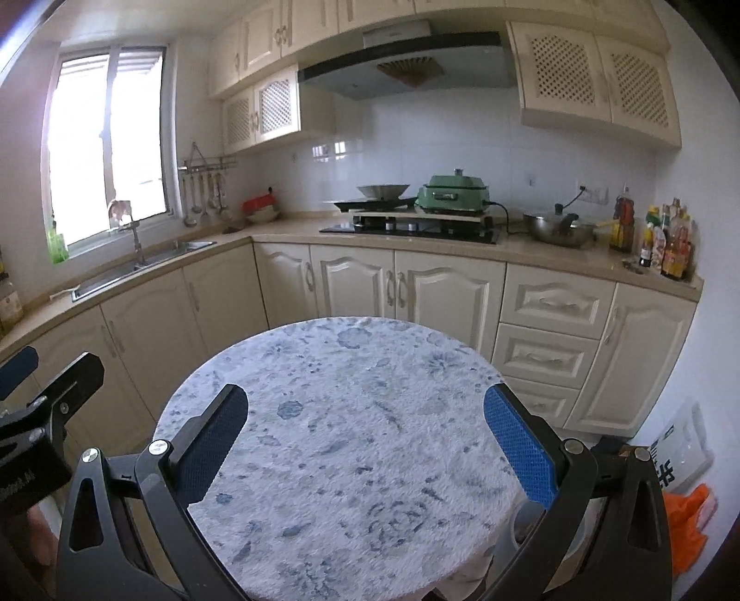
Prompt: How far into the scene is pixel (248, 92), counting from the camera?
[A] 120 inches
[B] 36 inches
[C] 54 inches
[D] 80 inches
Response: C

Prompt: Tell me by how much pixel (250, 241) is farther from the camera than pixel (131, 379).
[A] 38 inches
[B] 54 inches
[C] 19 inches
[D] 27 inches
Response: C

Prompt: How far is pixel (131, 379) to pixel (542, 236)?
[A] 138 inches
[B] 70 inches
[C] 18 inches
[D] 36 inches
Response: B

